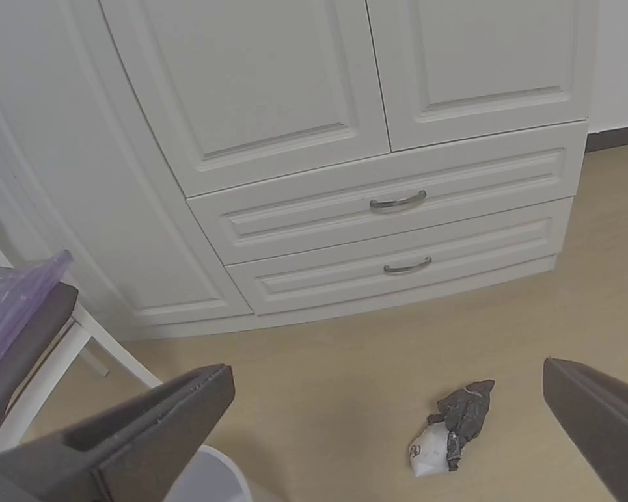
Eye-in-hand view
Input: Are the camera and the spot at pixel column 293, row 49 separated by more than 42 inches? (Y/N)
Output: N
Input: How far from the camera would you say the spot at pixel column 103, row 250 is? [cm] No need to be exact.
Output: 76 centimetres
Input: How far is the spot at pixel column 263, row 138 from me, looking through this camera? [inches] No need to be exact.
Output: 22 inches
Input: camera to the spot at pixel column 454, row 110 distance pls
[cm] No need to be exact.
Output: 50 centimetres
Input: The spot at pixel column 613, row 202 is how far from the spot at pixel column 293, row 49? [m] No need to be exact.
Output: 1.12 metres
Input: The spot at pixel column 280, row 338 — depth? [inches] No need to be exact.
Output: 36 inches
